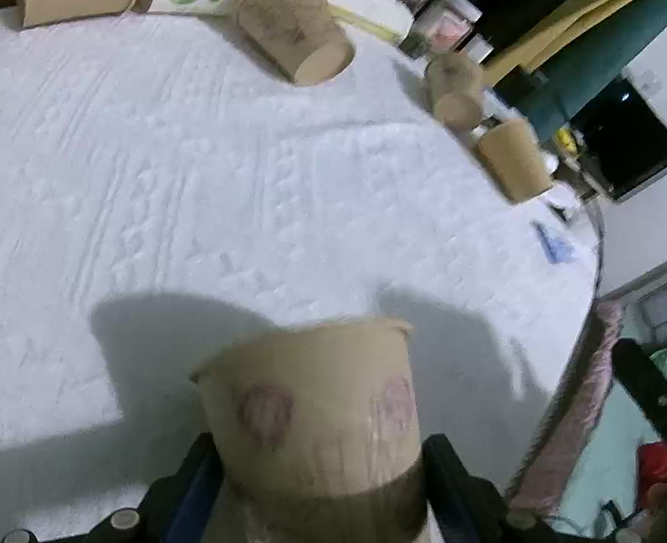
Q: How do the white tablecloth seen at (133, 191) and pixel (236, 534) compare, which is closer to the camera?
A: pixel (236, 534)
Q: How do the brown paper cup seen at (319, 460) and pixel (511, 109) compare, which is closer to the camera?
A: brown paper cup seen at (319, 460)
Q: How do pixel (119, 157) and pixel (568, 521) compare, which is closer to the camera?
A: pixel (119, 157)
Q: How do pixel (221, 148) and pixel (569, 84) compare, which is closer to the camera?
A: pixel (221, 148)
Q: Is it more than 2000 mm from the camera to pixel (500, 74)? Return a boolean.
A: False
